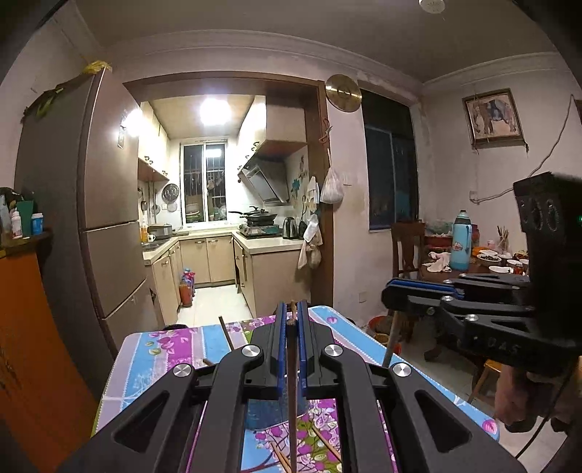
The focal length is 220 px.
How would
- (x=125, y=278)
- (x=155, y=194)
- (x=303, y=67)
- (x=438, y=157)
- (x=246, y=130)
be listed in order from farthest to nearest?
(x=155, y=194), (x=246, y=130), (x=438, y=157), (x=303, y=67), (x=125, y=278)

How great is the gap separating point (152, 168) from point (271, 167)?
52.67 inches

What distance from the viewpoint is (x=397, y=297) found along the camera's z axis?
0.454ft

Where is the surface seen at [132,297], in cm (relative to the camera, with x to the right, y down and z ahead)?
(-77.7, 24.3, 88.7)

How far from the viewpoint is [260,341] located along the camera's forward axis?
8.9cm

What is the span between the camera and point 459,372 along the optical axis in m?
1.050

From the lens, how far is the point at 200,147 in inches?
124.95

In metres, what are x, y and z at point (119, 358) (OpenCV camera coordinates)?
(-0.499, 0.323, 0.451)

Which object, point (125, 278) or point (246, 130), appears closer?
point (125, 278)

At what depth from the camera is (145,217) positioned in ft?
8.902

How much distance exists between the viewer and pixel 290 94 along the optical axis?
1525 millimetres

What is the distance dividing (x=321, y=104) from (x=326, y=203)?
78.3 cm

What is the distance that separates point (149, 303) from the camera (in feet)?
3.668

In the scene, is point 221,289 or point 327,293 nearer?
point 327,293

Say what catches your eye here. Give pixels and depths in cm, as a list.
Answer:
- blue holder (268, 410): 31.3 cm

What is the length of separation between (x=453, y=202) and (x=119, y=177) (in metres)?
2.666

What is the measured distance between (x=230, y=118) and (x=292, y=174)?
4.213 ft

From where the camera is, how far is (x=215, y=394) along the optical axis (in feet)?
0.180
